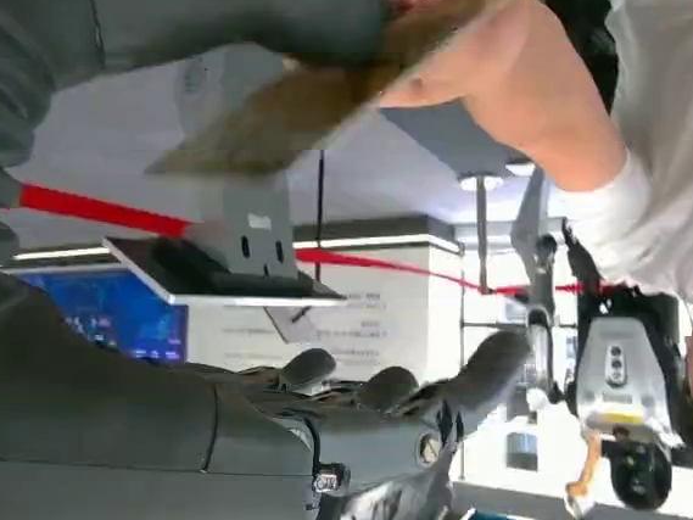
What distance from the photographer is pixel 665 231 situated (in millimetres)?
673

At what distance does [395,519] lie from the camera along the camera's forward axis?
2867 millimetres

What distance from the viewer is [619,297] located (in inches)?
66.33

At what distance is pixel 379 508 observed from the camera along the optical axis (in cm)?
265.9

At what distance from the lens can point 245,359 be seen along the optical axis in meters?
6.01

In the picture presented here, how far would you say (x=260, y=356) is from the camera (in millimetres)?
5938

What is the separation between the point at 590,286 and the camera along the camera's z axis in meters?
1.76

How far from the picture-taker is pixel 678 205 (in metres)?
0.65

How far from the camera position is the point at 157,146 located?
3365 millimetres
